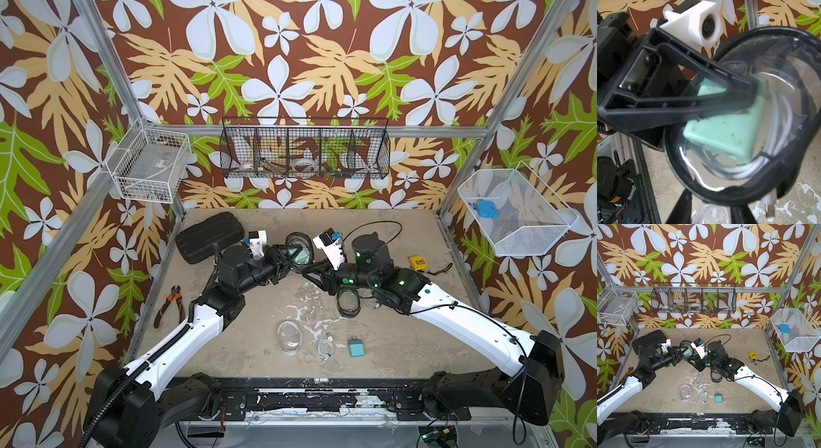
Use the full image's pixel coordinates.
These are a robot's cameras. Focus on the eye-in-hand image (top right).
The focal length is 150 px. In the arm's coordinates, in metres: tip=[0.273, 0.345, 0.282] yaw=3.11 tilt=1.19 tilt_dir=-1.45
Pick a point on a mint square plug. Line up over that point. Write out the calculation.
Mint square plug: pixel (723, 130)
Where the gripper would land: (710, 196)
Error right in the picture ~ 0.020 m
Error up in the picture ~ 0.022 m
Picture right, in the arm's axes = (cos(yaw), sin(yaw)) = (cos(3.11), sin(3.11)) = (-1.000, 0.032)
Picture up, in the arm's axes = (-sin(yaw), cos(yaw)) = (-0.032, -1.000)
Move = error right * picture right + error up * picture up = 0.020 * (-1.000, 0.032) + 0.022 * (-0.032, -1.000) = (-0.021, -0.021) m
Goal = tip + move = (0.273, 0.345) + (-0.021, -0.021) = (0.252, 0.324) m
Distance to move = sqrt((-0.021)**2 + (-0.021)**2) = 0.030 m
Lined up before moving (within 0.02 m)? 0.030 >= 0.02, so no
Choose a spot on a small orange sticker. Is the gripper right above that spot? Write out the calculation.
Small orange sticker: pixel (614, 200)
Where the gripper would land: (710, 196)
Error right in the picture ~ -0.349 m
Error up in the picture ~ 0.058 m (measured in the arm's xy plane; from this camera angle, the point appears below the landing spot)
Picture right, in the arm's axes = (cos(yaw), sin(yaw)) = (cos(3.11), sin(3.11)) = (-1.000, 0.032)
Picture up, in the arm's axes = (-sin(yaw), cos(yaw)) = (-0.032, -1.000)
Move = error right * picture right + error up * picture up = -0.349 * (-1.000, 0.032) + 0.058 * (-0.032, -1.000) = (0.347, -0.069) m
Goal = tip + move = (0.273, 0.345) + (0.347, -0.069) = (0.620, 0.276) m
Distance to move = sqrt(0.347**2 + (-0.069)**2) = 0.354 m
Lined up (within 0.02 m)? 0.354 >= 0.02, so no
